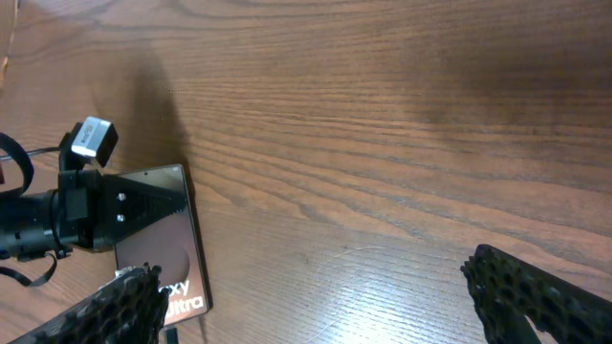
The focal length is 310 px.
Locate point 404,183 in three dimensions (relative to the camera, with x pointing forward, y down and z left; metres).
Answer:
(0.240, 0.010, -0.078)

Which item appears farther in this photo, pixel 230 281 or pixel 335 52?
pixel 230 281

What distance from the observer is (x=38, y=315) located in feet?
1.57

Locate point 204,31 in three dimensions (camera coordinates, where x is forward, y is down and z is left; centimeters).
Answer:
(37.0, -16.7, 11.9)

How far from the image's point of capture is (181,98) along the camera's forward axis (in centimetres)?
37.5

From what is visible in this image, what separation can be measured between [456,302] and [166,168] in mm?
306

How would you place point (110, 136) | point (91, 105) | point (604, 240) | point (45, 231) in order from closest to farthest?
point (604, 240) → point (45, 231) → point (110, 136) → point (91, 105)

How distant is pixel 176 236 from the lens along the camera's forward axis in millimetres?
325

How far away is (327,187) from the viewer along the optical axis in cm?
27.0

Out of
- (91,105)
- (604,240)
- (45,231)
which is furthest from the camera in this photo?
(91,105)

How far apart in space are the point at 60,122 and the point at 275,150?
0.44 metres

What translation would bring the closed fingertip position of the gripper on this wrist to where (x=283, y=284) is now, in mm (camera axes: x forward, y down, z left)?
(185, 68, 18)

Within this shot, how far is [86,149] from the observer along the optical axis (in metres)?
0.31

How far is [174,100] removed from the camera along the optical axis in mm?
381

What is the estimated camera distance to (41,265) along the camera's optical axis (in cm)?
49.1

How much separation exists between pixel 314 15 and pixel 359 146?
5.48 inches

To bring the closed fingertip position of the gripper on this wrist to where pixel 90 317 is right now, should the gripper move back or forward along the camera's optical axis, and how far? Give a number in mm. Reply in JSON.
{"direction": "back", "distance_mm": 27}

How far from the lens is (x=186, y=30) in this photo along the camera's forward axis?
385 millimetres

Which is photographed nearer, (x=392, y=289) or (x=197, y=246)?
(x=392, y=289)

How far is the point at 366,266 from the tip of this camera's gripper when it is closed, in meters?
0.17

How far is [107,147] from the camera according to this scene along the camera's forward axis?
333mm

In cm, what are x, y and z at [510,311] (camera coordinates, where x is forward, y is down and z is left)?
(7.8, 3.6, -5.3)

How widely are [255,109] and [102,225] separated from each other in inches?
7.14

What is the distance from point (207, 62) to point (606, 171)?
36.5 cm

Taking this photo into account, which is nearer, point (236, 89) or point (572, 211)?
point (572, 211)

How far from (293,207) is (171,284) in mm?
152

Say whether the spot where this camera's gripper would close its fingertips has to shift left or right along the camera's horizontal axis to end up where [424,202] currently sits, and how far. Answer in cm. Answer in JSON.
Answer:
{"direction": "right", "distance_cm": 9.0}
